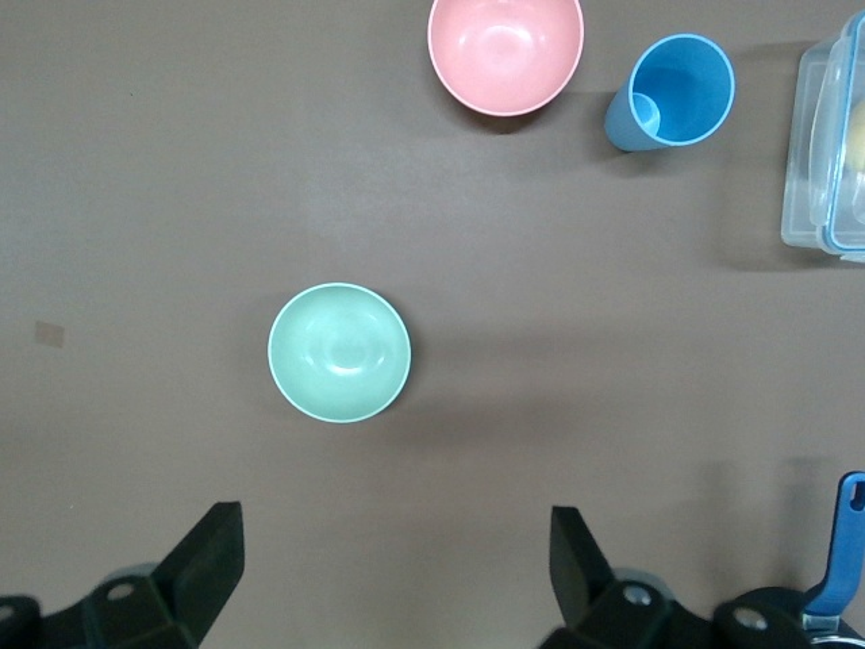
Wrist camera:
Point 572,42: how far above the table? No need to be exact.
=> ~4 centimeters
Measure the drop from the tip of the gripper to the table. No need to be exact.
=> ~38 centimeters
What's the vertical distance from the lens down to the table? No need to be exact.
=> ~53 centimeters
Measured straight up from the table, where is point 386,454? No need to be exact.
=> ~0 centimeters
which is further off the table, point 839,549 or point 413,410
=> point 839,549
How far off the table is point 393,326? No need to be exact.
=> ~2 centimeters
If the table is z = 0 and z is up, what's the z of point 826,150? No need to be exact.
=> ~6 centimeters
